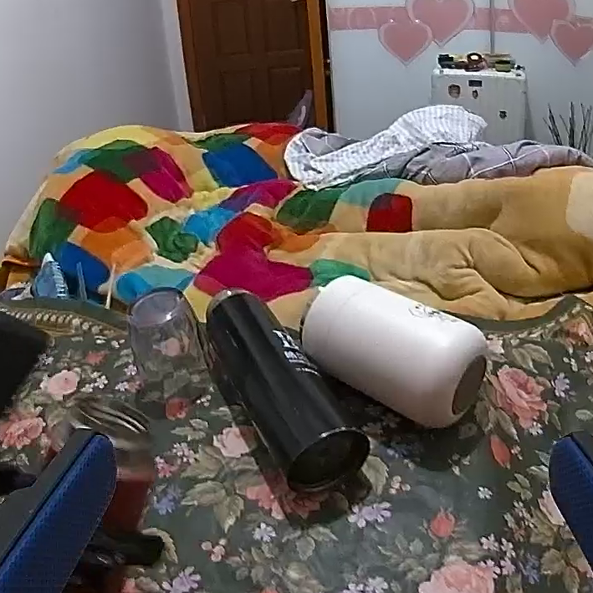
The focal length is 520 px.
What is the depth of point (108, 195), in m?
0.91
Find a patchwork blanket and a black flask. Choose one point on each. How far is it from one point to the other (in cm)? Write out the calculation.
Patchwork blanket: at (132, 208), depth ≈ 91.7 cm
Black flask: at (309, 435), depth ≈ 32.4 cm
Offset across the image ≈ 43.2 cm
Depth offset = 91.7 - 32.4 = 59.3 cm
Total distance = sqrt(offset across the image^2 + depth offset^2) = sqrt(43.2^2 + 59.3^2) = 73.4 cm
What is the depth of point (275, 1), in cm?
254.7
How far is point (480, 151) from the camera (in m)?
0.88
